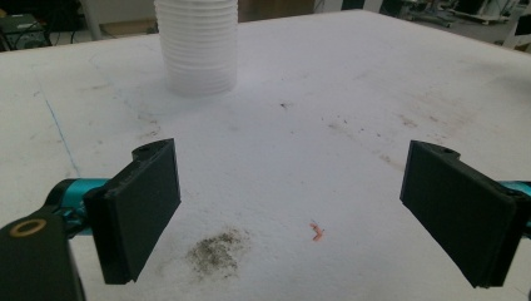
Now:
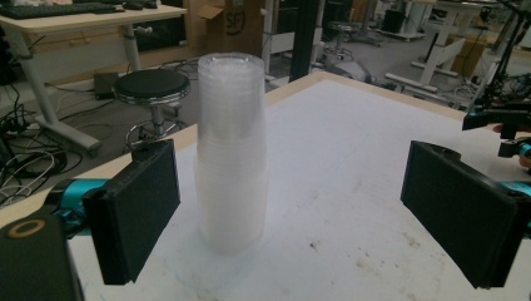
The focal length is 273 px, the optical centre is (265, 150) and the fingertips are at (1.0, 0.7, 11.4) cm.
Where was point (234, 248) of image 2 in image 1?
[195, 94]
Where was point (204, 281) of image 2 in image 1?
[151, 108]
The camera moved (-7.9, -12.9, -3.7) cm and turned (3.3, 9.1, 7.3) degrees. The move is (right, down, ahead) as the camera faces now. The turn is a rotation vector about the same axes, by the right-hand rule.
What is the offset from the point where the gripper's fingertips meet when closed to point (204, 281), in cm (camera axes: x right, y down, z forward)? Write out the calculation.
In image 1: (151, 108)
Lens distortion: small
With the camera's turn undone = (151, 108) rotated by (-3.3, -9.1, -7.3) degrees = (93, 140)
Disparity in y = 140 - 281 = -141 px
Pixels from centre = 140 - 150 = -10 px
Depth = (focal length * move down - pixels from centre * move ahead) / disparity = (273 * (-12.9) - (-10) * (-3.7)) / (-141) = (-3521.7 - 37) / (-141) = -3558.7 / (-141) = 25.2 cm
Right of the camera = (x - centre x) * depth / focal length = (204 - 265) * 25.2 / 273 = -5.6 cm
Down from the camera = (y - centre y) * depth / focal length = (281 - 150) * 25.2 / 273 = 12.1 cm
From the fingertips = (right, down, depth) - fingertips = (-5.6, 12.1, 25.2) - (1.0, 0.7, 11.4) = (-6.6, 11.4, 13.8) cm
Between the fingers? no
